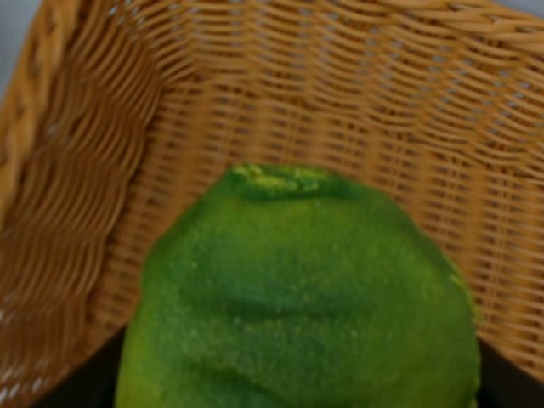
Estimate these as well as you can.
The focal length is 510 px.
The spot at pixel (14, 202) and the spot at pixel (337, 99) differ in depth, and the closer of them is the spot at pixel (14, 202).
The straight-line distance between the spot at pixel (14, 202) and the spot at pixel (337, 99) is one hundred thirty-four millimetres.
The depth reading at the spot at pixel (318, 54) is two hundred four millimetres.
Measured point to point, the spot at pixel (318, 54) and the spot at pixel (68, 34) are ninety-three millimetres apart.
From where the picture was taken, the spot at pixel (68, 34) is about one hundred fifty-nine millimetres away.
